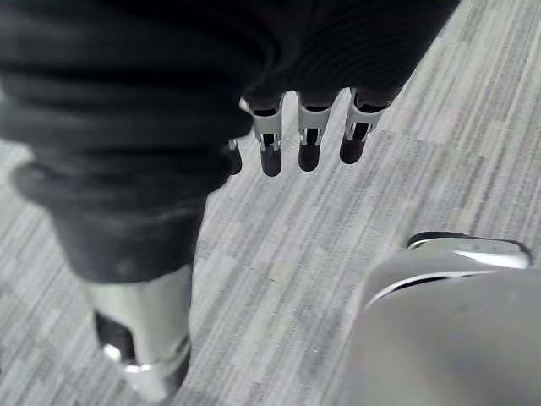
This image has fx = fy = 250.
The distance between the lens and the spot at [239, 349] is 57 cm.
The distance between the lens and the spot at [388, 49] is 7 cm.
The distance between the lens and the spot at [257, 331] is 57 cm.
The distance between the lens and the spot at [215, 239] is 67 cm.
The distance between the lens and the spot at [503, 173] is 56 cm.
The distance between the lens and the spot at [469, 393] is 16 cm.
